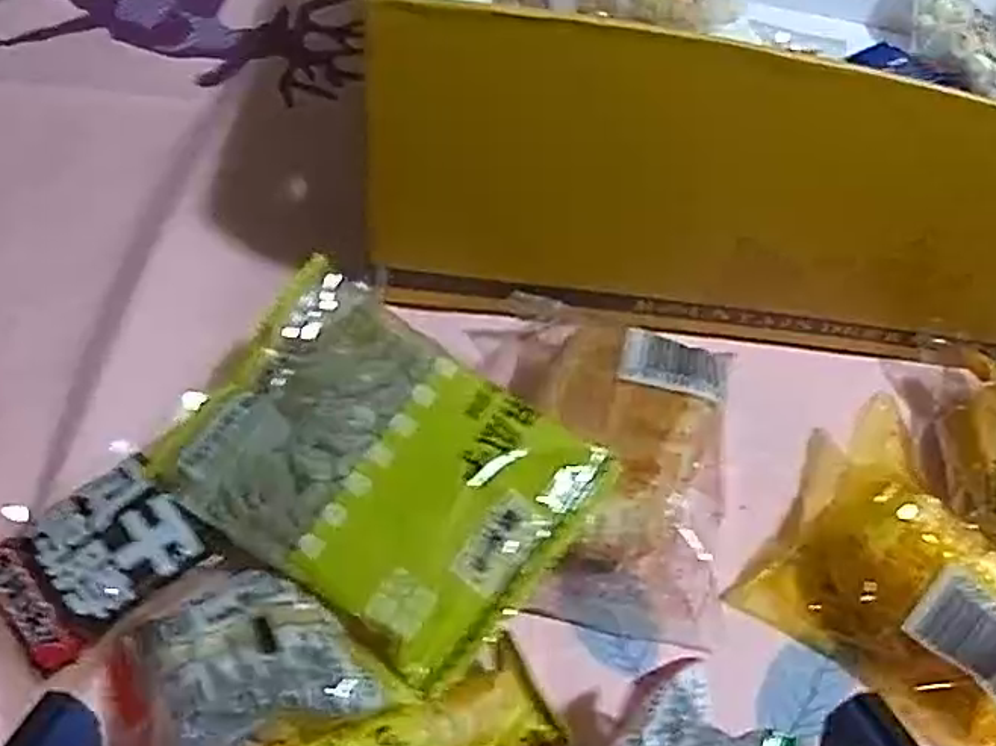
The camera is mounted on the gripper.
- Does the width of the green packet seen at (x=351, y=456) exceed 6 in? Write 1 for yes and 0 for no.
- 0
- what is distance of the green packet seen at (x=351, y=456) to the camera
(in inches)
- The camera is 9.3 in from the green packet seen at (x=351, y=456).
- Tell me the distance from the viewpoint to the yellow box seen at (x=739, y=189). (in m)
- Approximately 0.253 m.
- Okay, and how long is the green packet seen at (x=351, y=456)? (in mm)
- 101 mm or so.
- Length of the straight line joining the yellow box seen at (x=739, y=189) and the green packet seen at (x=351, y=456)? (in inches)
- Looks like 5.2 in.
